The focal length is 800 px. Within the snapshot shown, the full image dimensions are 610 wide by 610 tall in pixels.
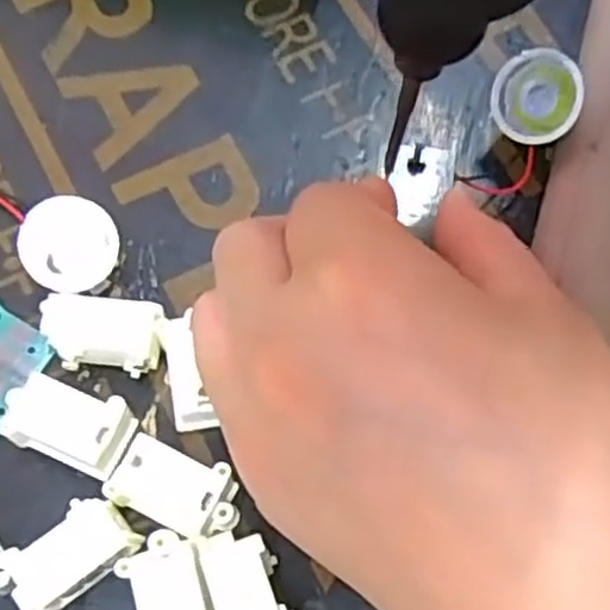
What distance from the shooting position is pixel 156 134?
9.20 inches

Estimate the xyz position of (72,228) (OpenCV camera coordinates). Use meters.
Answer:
(-0.056, -0.018, 0.199)

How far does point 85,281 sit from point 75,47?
8.3 centimetres

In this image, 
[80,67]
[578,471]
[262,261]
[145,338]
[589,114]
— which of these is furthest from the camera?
[80,67]

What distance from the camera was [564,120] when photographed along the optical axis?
0.699 feet

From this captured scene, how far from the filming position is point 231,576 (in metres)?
0.172

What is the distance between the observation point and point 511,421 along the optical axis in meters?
0.131

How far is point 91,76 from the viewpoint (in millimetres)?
240

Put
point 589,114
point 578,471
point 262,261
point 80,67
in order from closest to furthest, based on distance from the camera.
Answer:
point 578,471, point 262,261, point 589,114, point 80,67

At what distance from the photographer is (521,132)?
0.215 metres

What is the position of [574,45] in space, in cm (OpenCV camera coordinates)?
(6.9, -6.5, 21.1)

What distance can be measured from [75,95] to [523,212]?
0.428 feet

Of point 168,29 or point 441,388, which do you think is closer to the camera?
point 441,388

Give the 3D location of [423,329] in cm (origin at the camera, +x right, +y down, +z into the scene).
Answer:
(2.0, 0.4, 13.4)

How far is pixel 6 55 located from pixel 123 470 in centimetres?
13.1

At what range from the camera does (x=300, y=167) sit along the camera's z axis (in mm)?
231

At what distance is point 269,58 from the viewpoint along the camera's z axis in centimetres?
24.4

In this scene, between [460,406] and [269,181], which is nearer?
[460,406]

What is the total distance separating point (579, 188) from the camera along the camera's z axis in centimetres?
21.6

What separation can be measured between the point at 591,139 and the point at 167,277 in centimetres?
11.9

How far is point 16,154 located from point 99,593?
122mm

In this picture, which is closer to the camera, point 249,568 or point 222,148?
point 249,568

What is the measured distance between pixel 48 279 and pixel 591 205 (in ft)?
0.459
